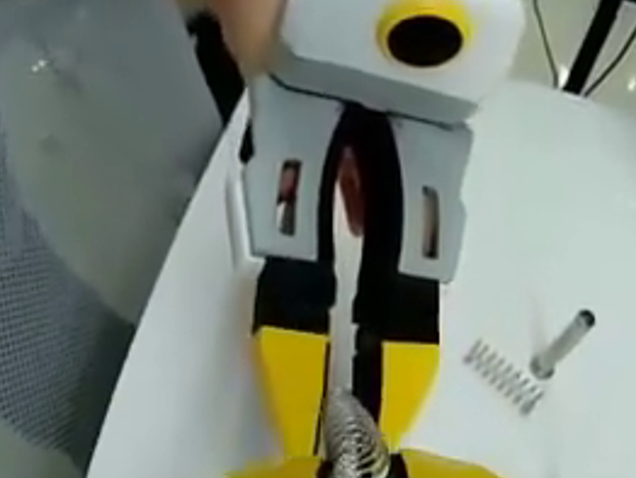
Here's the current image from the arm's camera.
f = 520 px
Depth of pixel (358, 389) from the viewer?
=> 16.5 cm
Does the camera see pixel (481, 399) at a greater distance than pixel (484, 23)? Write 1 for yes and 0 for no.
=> 1
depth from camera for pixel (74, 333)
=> 26.7 cm
